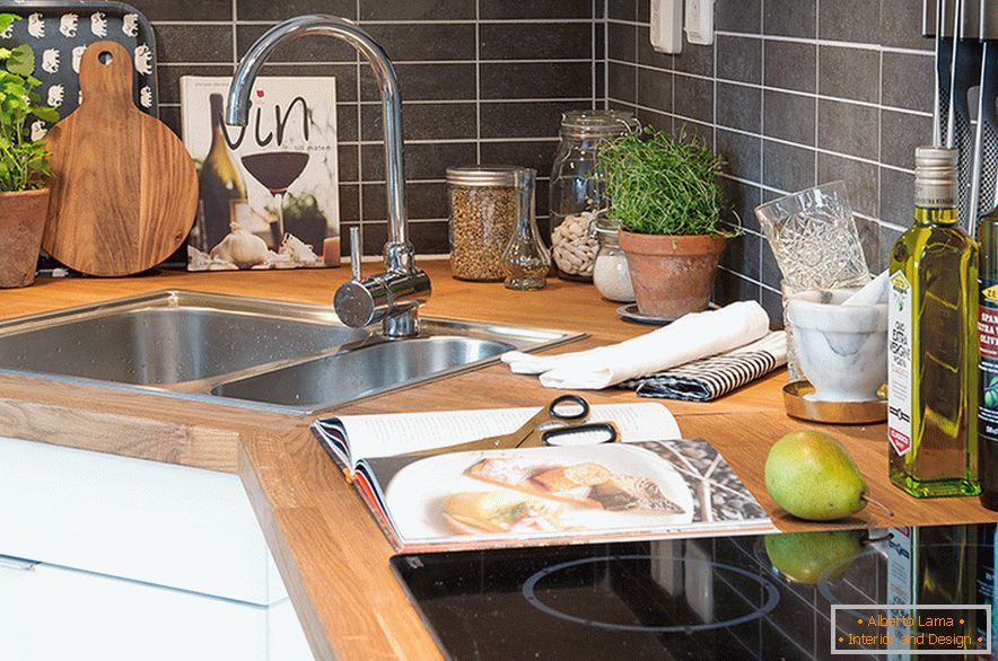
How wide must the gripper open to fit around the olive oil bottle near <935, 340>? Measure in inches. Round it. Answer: Approx. 3 in.
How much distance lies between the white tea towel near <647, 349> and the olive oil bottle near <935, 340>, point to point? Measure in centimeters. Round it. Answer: Approx. 52 cm.
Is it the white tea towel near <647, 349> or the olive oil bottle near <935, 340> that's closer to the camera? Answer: The olive oil bottle.
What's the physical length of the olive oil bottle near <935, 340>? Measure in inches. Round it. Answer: Approx. 12 in.
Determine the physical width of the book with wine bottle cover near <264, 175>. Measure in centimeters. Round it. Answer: Approx. 19 cm.
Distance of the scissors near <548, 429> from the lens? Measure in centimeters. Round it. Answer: Approx. 207 cm.
